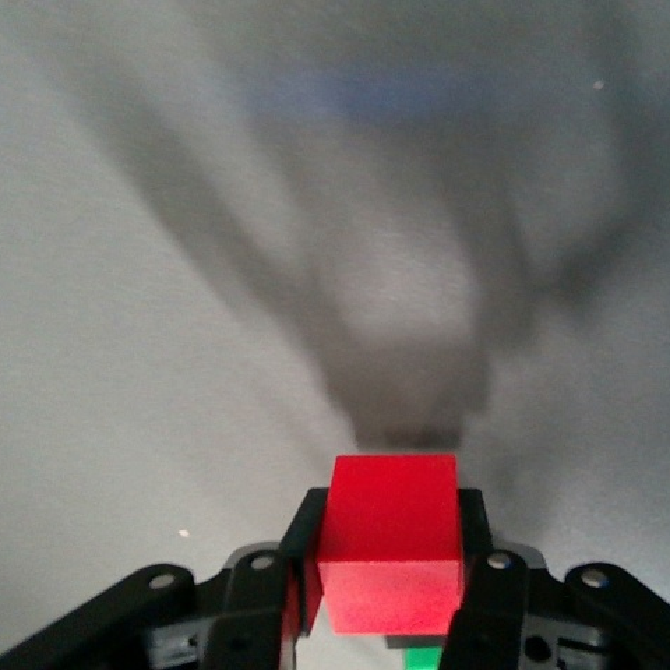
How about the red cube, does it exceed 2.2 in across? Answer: Nope
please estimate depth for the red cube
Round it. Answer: Around 5 in
